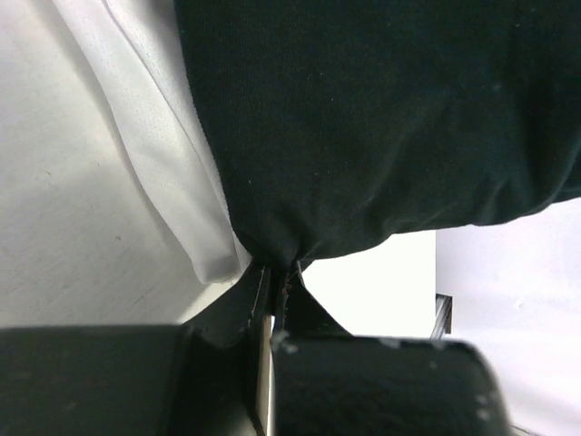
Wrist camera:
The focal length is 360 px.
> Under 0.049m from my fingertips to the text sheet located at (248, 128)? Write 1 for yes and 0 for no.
can't see any text sheet
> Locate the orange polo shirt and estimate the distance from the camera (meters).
no orange polo shirt visible
